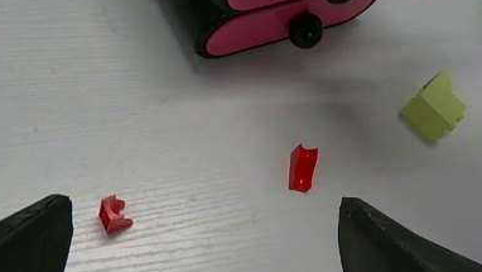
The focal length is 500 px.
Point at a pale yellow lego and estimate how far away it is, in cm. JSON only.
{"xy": [435, 111], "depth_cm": 42.9}
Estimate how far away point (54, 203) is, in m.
0.14
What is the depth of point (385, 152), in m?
0.43
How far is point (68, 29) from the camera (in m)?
0.40
